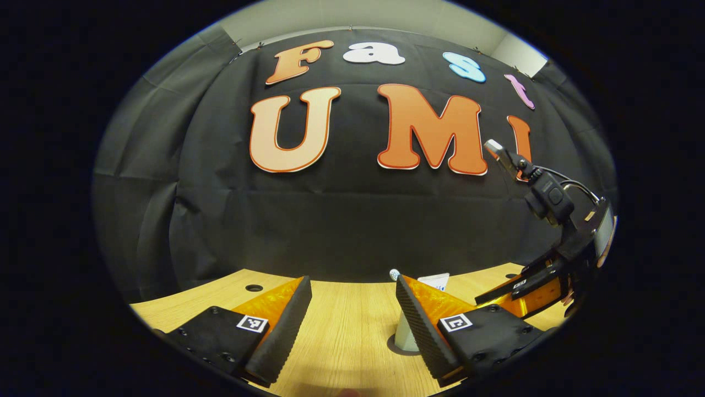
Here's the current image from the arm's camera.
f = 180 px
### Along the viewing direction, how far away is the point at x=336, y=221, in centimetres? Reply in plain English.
That's 50cm.

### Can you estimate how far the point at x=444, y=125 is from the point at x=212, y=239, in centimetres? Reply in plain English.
Somewhere around 89cm.

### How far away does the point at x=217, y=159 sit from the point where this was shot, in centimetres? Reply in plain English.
Looks like 44cm.

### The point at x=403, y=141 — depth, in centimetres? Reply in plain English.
Maybe 46cm.

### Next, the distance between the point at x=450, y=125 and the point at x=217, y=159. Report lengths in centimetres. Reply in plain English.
Somewhere around 77cm.

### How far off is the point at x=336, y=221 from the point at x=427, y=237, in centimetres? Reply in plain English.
I'd say 29cm.

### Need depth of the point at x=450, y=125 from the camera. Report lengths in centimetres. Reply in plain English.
45cm.

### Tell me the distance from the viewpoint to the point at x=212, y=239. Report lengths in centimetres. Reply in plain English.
I'd estimate 47cm.

